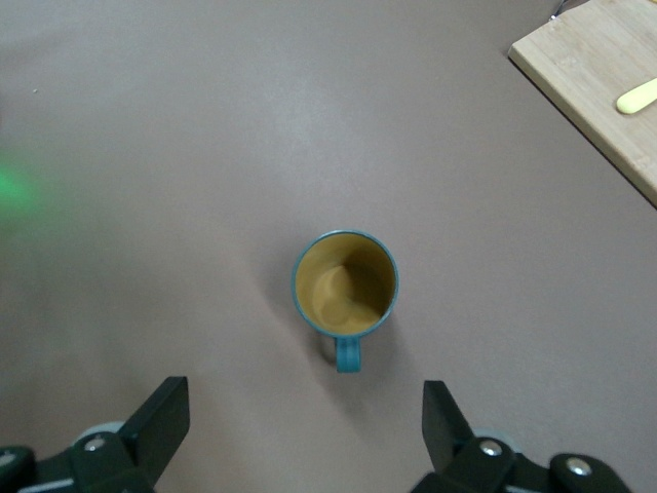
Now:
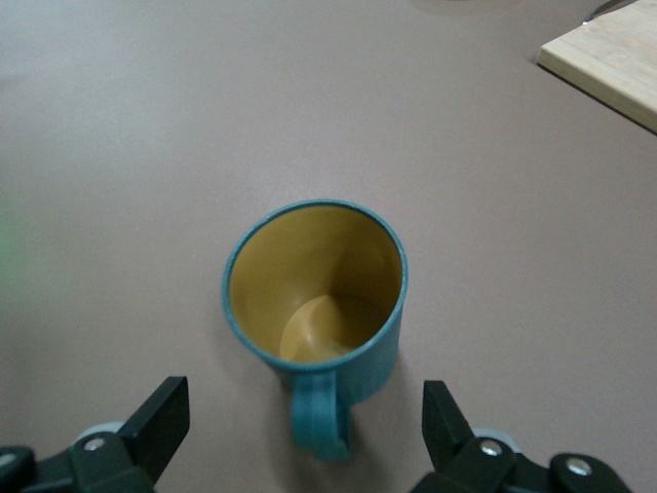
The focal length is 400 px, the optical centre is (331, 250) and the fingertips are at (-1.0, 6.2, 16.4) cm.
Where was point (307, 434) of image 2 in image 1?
[345, 367]
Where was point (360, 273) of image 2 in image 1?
[366, 259]
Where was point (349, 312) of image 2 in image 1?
[357, 278]
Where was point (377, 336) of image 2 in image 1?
[382, 319]
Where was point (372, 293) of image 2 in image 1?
[374, 269]
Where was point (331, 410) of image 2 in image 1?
[357, 355]
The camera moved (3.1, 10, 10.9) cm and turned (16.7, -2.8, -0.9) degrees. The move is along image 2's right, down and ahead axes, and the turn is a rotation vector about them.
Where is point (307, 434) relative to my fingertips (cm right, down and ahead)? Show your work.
In image 1: (345, 367)
Lens distortion: small
Without the rotation = (345, 367) rotated by (-16.7, 2.8, 0.9) degrees = (365, 511)
Shift in y = 511 - 434 = 77 px
Pixels from centre = 511 - 250 = 261 px
Depth = (focal length × move down - pixels from centre × move ahead) / shift = (400 × 10 - 261 × 10.9) / 77 = (4000 - 2844.9) / 77 = 1155.1 / 77 = 15.0 cm
Right of the camera = (x - centre x) × depth / focal length = (307 - 331) × 15.0 / 400 = -0.9 cm
Down from the camera = (y - centre y) × depth / focal length = (434 - 250) × 15.0 / 400 = 6.9 cm
From the fingertips = (right, down, depth) - fingertips = (-0.9, 6.9, 15.0) - (-1.0, 6.2, 16.4) = (0.1, 0.7, -1.4) cm
Between the fingers? yes
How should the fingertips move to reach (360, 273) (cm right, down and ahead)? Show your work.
In image 1: (366, 259)
Lens distortion: small
Without the rotation = (366, 259) rotated by (-16.7, 2.8, 0.9) degrees = (387, 381)
Shift in y = 381 - 273 = 108 px
Pixels from centre = 381 - 250 = 131 px
Depth = (focal length × move down - pixels from centre × move ahead) / shift = (400 × 10 - 131 × 10.9) / 108 = (4000 - 1427.9) / 108 = 2572.1 / 108 = 23.8 cm
Right of the camera = (x - centre x) × depth / focal length = (360 - 331) × 23.8 / 400 = 1.7 cm
Down from the camera = (y - centre y) × depth / focal length = (273 - 250) × 23.8 / 400 = 1.4 cm
From the fingertips = (right, down, depth) - fingertips = (1.7, 1.4, 23.8) - (-1.0, 6.2, 16.4) = (2.7, -4.8, 7.4) cm
Between the fingers? no
